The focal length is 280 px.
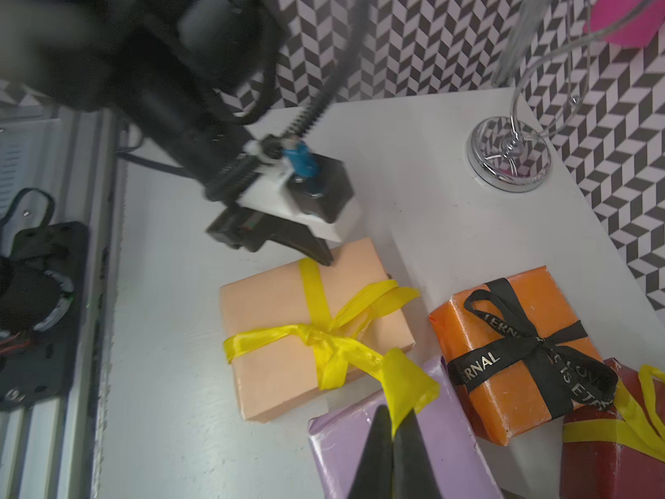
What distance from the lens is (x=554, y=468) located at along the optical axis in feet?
0.914

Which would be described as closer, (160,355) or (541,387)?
(541,387)

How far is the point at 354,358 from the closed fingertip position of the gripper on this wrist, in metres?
0.173

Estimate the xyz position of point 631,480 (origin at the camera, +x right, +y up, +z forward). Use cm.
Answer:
(26.9, -19.5, 21.1)

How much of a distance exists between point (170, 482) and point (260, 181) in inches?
11.60

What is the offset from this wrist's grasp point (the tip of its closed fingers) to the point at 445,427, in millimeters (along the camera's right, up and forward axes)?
(89, -97, 144)

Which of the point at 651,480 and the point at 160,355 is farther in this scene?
the point at 160,355

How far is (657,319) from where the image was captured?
1.172 feet

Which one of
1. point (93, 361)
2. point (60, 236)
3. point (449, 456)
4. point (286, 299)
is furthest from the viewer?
point (60, 236)

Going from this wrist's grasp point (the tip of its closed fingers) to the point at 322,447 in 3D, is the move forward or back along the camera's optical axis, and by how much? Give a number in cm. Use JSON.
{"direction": "back", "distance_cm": 2.1}

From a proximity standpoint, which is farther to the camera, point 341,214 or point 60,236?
point 60,236

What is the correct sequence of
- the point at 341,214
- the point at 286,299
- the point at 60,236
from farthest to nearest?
1. the point at 60,236
2. the point at 286,299
3. the point at 341,214

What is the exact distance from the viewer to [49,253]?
378 mm

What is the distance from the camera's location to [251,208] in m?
0.227

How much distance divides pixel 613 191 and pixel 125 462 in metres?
0.730

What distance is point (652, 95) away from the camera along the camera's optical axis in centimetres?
33.9

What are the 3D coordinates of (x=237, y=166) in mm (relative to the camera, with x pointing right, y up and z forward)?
(-63, 52, 202)

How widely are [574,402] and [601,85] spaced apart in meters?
0.469

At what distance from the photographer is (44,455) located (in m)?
0.305

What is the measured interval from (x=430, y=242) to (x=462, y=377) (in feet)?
0.626

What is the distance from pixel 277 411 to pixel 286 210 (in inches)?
7.56

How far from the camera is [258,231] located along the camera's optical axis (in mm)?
245

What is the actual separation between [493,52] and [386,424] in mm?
669

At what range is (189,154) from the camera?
0.218 metres

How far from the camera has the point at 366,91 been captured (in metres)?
0.533

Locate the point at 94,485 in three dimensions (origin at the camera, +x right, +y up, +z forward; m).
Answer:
(-0.225, -0.211, 0.295)

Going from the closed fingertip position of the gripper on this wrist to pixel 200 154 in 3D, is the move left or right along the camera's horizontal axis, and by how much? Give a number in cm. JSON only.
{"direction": "left", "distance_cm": 10.7}
